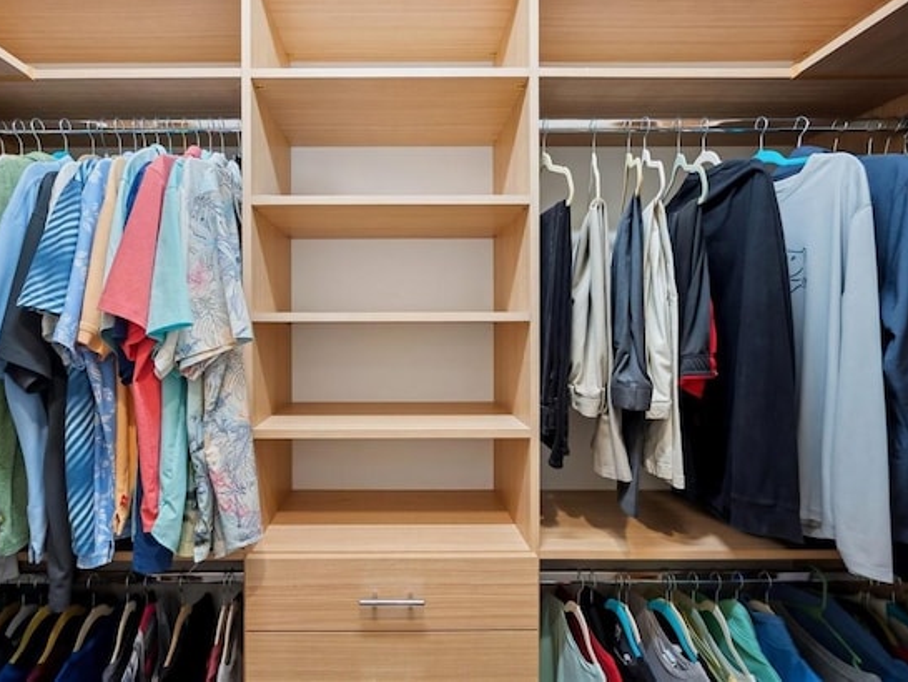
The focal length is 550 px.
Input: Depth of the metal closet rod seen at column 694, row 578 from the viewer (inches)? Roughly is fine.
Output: 49 in
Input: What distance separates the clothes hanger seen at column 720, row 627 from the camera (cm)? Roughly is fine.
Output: 111 cm
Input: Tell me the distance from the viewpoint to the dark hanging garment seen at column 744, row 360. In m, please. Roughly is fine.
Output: 0.94 m
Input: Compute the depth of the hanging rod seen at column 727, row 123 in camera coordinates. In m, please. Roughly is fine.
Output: 1.15 m
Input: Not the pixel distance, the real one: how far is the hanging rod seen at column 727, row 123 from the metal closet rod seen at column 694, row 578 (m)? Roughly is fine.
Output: 1.00 m
